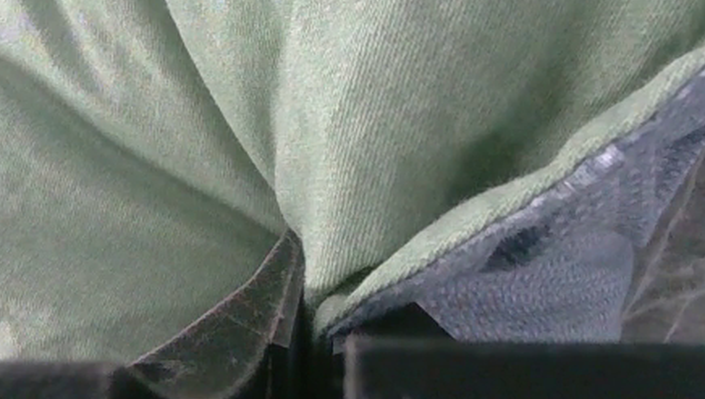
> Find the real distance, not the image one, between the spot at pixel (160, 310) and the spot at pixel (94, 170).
It comes to 0.034 metres.
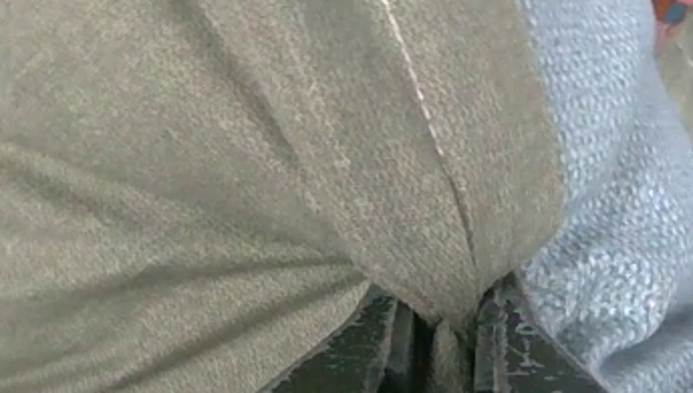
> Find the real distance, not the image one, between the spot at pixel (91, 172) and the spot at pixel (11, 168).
It comes to 0.016 metres.
